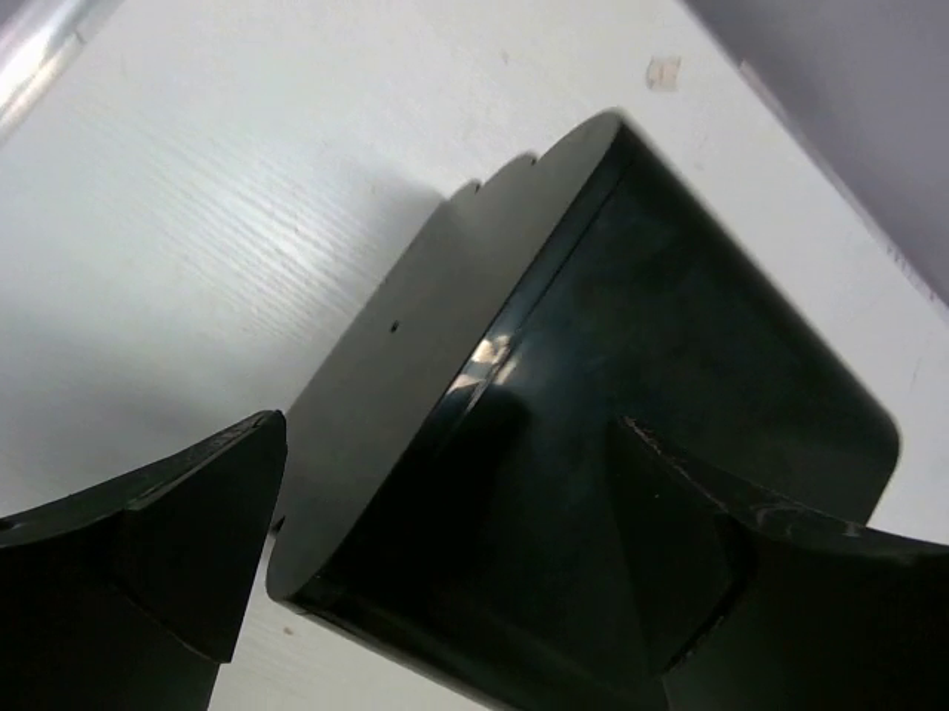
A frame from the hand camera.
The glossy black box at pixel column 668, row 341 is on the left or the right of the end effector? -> right
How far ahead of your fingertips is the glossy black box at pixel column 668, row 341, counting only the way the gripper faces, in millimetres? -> 42
